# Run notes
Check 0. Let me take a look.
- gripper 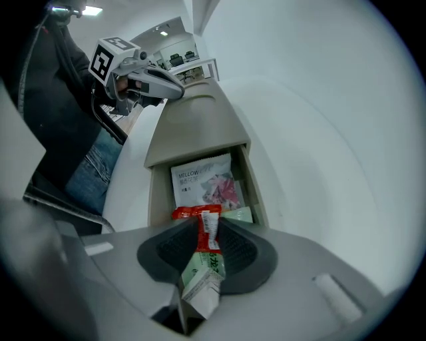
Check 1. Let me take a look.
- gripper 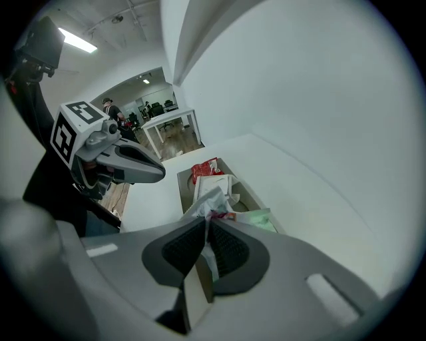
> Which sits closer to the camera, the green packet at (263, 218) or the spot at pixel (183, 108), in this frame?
the green packet at (263, 218)
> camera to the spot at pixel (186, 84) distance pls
161.3 cm
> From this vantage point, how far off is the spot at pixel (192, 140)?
249.7 cm
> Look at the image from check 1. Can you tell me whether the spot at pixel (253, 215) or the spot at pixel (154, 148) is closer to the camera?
the spot at pixel (253, 215)
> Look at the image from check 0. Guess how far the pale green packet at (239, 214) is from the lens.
10.3 cm
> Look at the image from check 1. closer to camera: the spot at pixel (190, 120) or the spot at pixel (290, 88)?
the spot at pixel (290, 88)
